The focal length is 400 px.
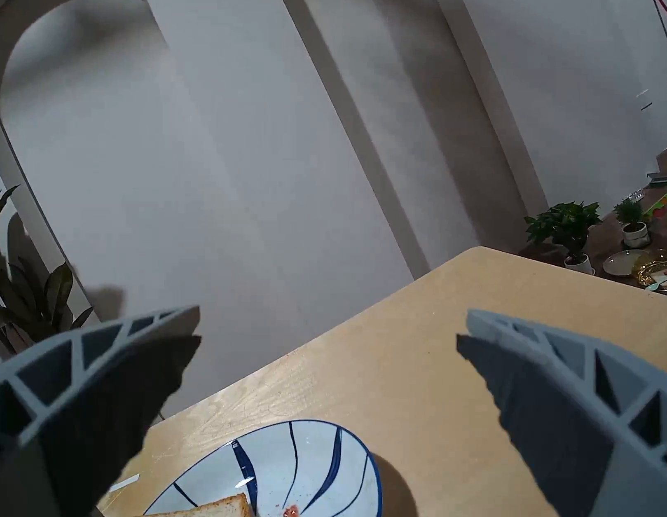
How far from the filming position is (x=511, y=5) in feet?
5.550

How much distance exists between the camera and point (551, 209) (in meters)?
1.764

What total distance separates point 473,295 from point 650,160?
7.616 feet

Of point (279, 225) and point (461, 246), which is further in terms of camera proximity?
point (461, 246)

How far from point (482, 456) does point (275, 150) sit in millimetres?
1446

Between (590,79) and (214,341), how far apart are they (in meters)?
2.273

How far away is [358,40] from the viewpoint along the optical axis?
1.755 m

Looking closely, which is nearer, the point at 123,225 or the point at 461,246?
the point at 123,225

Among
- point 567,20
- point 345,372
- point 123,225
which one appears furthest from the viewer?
point 567,20

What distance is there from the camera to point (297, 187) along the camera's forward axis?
160.9 centimetres

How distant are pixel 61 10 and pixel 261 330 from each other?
5.468 feet

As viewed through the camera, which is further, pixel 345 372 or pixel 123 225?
pixel 123 225

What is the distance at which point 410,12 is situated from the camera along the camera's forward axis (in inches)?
70.35

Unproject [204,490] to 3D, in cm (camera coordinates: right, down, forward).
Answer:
(-10.4, 19.1, 32.5)

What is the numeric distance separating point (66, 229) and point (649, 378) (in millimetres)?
1945

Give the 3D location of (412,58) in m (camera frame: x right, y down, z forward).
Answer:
(0.389, -0.963, 1.827)

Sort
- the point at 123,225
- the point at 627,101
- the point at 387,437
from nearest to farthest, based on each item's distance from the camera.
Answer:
the point at 387,437
the point at 123,225
the point at 627,101

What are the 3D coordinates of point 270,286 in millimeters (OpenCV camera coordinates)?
(-285, 139, 1839)

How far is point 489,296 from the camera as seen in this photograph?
0.447m

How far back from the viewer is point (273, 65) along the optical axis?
4.934 feet

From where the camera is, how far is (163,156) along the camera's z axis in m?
1.640

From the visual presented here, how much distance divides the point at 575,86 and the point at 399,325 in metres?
2.006

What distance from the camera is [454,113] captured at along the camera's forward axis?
1921mm
